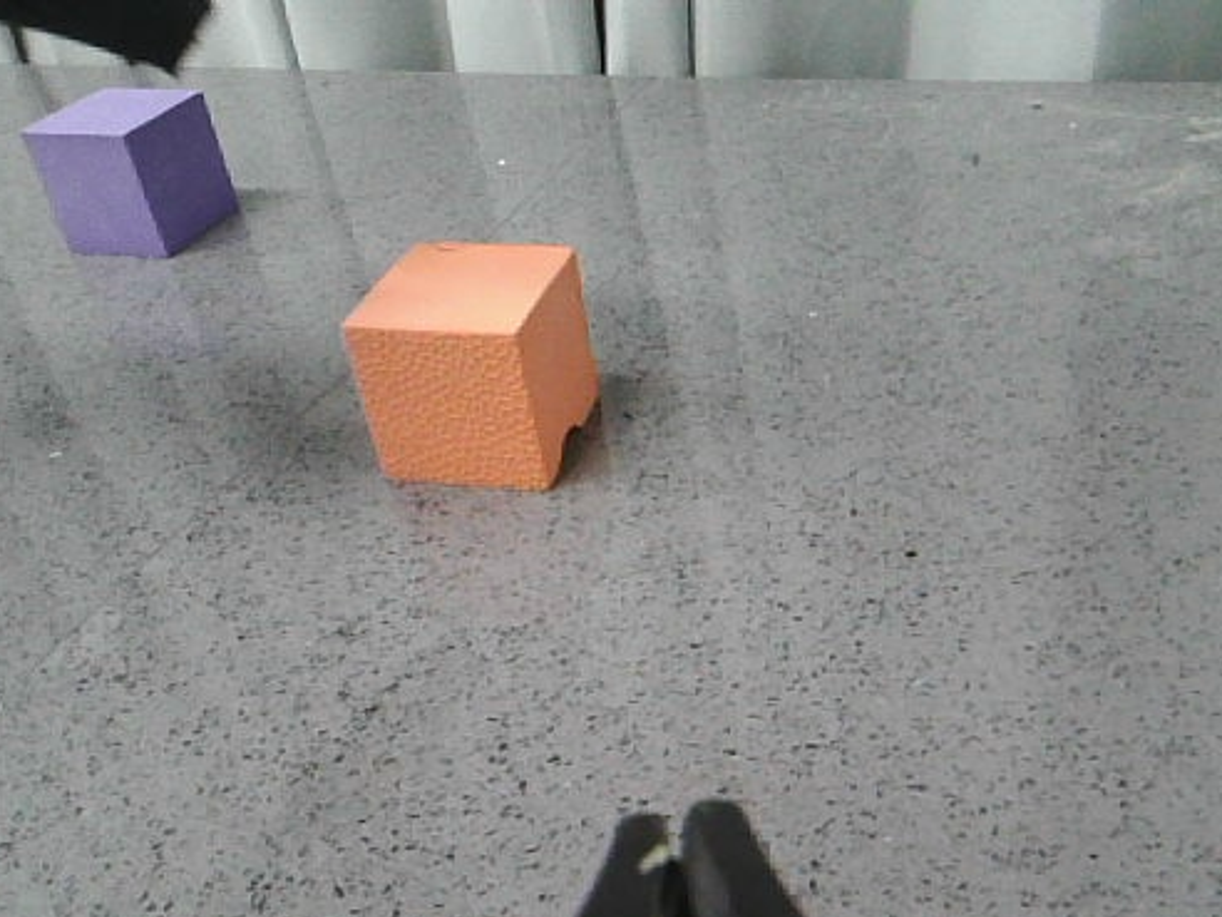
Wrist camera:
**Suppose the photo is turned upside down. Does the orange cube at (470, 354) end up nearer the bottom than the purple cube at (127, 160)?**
no

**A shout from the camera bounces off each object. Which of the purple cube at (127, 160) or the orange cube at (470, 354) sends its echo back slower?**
the purple cube

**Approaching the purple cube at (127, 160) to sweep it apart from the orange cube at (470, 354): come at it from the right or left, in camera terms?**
right

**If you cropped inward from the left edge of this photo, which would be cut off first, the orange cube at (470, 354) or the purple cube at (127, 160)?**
the purple cube

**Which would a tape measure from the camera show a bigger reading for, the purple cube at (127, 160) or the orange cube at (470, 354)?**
the purple cube

